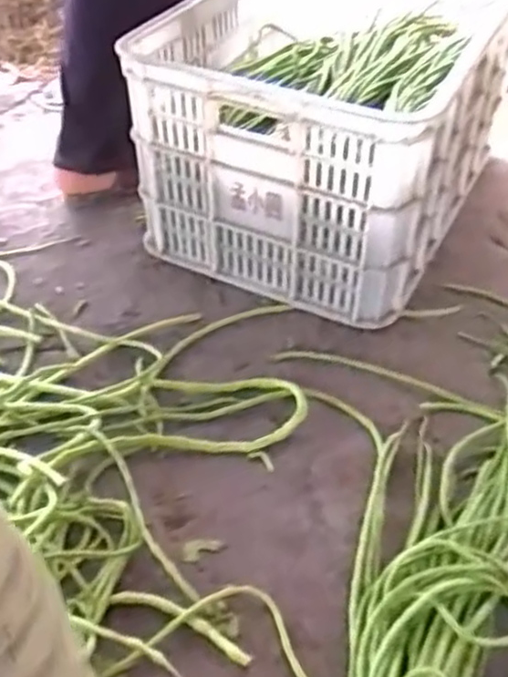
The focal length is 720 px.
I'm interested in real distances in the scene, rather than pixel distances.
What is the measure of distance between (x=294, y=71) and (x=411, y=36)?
180 mm

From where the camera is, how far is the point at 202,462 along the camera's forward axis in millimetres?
827

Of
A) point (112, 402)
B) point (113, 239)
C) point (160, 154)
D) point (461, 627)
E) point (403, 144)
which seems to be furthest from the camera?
point (113, 239)

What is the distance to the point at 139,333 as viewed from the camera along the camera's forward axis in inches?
39.24

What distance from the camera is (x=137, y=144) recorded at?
3.226 ft

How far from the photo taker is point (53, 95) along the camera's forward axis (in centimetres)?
164.2

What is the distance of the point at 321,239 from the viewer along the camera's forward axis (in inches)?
36.95

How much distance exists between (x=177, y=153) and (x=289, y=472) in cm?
44.5

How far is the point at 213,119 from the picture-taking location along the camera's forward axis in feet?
2.918

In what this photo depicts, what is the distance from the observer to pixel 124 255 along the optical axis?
114.7 cm

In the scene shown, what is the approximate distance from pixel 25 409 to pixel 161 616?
1.056 ft

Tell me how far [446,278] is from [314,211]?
26.7 centimetres

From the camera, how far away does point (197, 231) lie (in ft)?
3.394

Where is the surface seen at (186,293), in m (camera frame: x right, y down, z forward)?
(-0.099, -0.066, 1.058)

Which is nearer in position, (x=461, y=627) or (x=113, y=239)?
(x=461, y=627)

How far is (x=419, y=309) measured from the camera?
40.29 inches

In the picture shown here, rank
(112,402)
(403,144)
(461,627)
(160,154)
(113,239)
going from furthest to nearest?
(113,239) > (160,154) > (112,402) > (403,144) > (461,627)

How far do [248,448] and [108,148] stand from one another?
1.984 ft

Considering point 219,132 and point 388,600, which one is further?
point 219,132

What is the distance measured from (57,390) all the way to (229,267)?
0.309 m

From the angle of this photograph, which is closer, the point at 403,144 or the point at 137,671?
the point at 137,671

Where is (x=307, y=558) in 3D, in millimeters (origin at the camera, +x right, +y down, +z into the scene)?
(53, 215, 721)

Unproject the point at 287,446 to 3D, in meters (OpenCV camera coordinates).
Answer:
(0.039, 0.124, 0.841)
